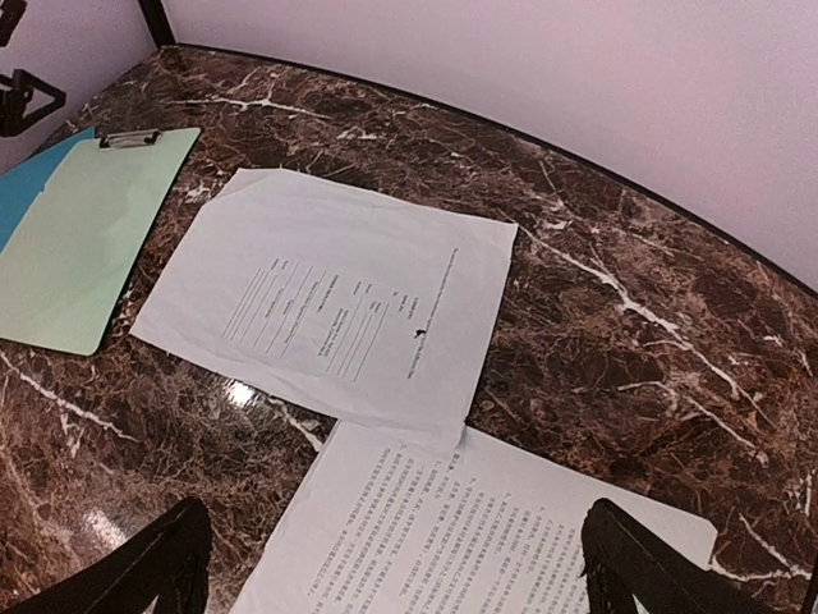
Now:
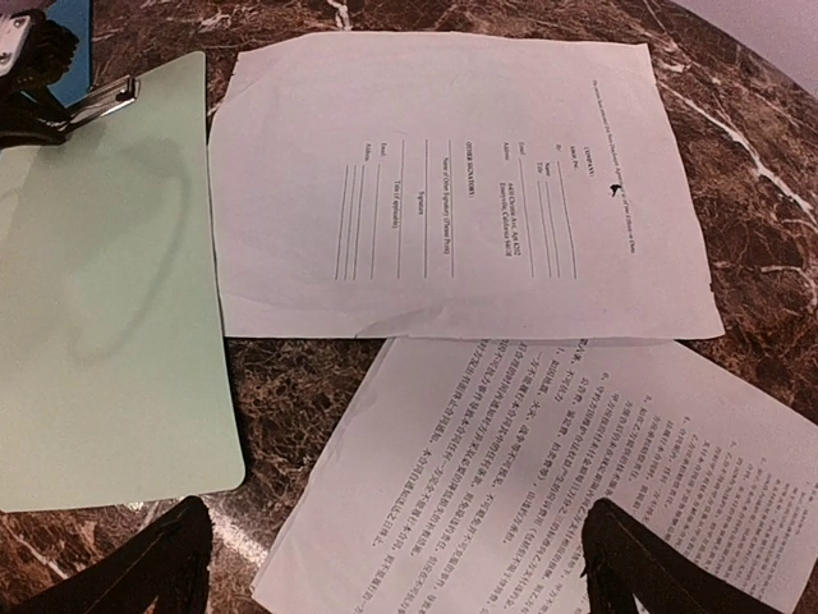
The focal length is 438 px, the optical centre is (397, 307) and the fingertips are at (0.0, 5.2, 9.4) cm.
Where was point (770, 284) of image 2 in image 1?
[626, 399]
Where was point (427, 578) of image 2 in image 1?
out of view
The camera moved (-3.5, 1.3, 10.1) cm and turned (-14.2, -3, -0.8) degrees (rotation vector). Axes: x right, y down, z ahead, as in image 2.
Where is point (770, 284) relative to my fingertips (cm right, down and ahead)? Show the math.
Match in image 1: (626, 399)
Lens distortion: too large to triangulate
Estimated depth ≈ 20.0 cm
Right of the camera ≈ 22.8 cm
Down from the camera ≈ -1.4 cm
Offset = (right, down, depth) − fingertips = (22.8, -1.4, 20.0) − (0.0, 5.2, 9.4) = (22.8, -6.6, 10.6) cm
Is that point where the fingertips would close? no
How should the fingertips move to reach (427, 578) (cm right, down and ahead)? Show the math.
Match in image 1: out of view, so can't triangulate
Estimated depth ≈ 17.5 cm
Right of the camera ≈ 1.4 cm
Down from the camera ≈ 12.5 cm
Offset = (right, down, depth) − fingertips = (1.4, 12.5, 17.5) − (0.0, 5.2, 9.4) = (1.4, 7.3, 8.1) cm
Is that point where the fingertips would close? no
